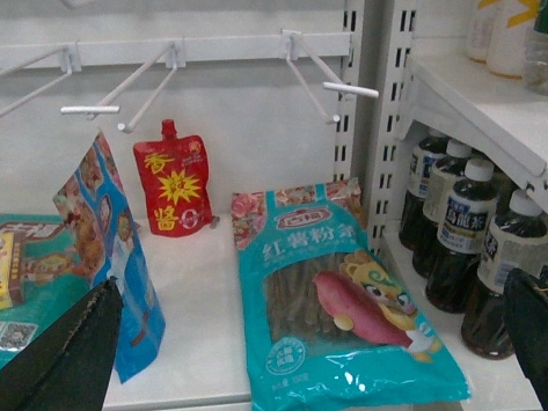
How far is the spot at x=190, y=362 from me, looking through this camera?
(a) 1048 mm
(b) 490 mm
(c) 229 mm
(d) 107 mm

(b) 490 mm

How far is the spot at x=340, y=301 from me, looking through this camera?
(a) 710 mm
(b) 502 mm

(b) 502 mm

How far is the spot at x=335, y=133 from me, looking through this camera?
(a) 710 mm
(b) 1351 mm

(a) 710 mm

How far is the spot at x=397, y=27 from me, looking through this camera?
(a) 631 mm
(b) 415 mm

(a) 631 mm

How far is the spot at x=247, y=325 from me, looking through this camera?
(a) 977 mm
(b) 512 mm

(b) 512 mm

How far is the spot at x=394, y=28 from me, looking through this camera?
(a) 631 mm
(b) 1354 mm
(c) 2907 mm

(a) 631 mm

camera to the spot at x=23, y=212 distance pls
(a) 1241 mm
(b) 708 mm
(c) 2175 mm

(b) 708 mm

